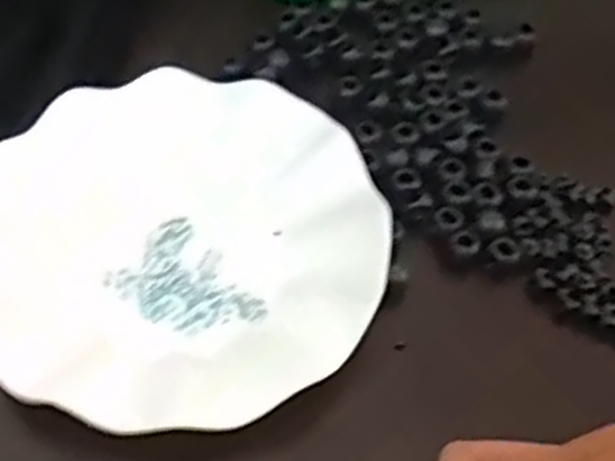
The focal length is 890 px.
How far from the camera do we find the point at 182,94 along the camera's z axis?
0.437 m

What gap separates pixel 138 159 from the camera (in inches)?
16.55

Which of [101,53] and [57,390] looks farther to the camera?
[101,53]

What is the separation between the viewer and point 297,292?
0.391m

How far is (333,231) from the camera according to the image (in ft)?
1.329

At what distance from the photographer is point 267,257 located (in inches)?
15.85

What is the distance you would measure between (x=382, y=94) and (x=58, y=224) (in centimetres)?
17.4

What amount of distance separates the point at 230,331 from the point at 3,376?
9.8 cm

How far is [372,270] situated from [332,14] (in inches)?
6.60

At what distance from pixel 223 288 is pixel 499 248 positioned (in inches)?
4.90

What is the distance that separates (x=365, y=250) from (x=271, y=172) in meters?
0.062

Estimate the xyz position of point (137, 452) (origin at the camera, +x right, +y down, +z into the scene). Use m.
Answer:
(-0.073, 0.095, 0.362)

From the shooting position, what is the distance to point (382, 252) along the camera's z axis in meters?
0.396

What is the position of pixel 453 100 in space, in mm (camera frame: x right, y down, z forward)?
(69, -62, 462)

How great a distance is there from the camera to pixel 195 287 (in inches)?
15.49

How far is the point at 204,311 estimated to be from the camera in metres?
0.386

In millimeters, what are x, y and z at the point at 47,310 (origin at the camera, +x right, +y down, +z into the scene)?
(-114, 35, 371)

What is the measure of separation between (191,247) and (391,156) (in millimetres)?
107

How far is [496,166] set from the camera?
17.12 inches
